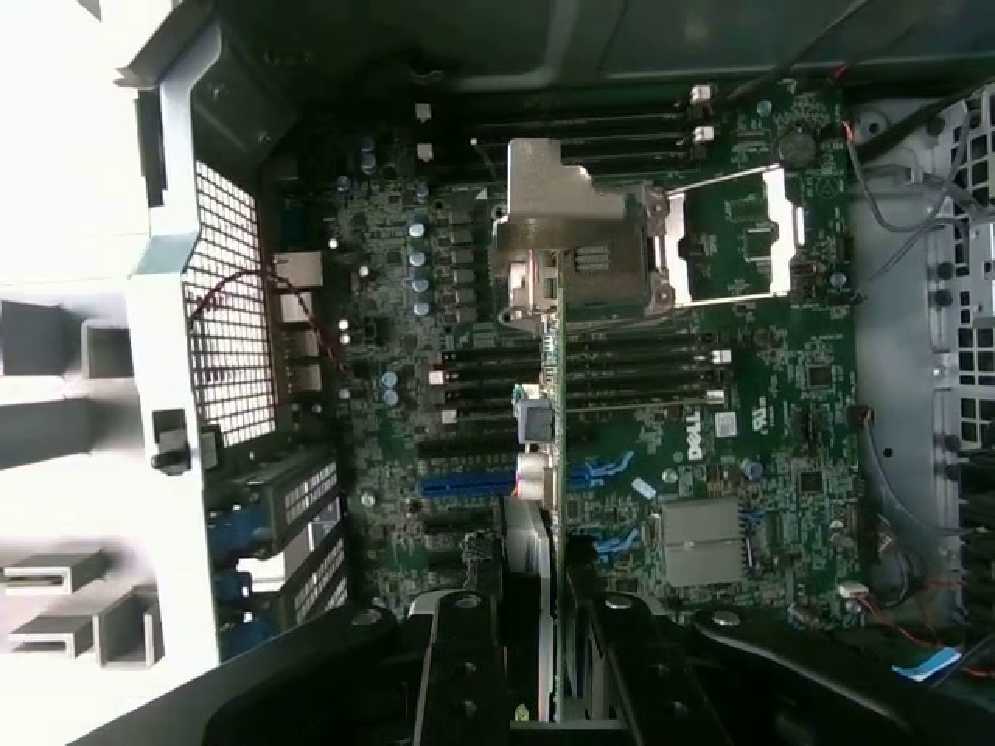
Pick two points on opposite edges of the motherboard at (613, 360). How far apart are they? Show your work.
Actual size ~ 30.5 cm
Edges: (288, 371), (853, 352)
Size in the image = sqrt((853 - 288)**2 + (371 - 352)**2) = 565 px
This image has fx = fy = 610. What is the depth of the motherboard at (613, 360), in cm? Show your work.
Distance = focal length * actual size / size in the image = 610 * 30.5 / 565 = 32.9 cm
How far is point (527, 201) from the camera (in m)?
0.123
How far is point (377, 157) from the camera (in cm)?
32.6
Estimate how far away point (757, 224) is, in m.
0.331
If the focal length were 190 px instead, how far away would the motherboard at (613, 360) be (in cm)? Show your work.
Distance = focal length * actual size / size in the image = 190 * 30.5 / 565 = 10.3 cm
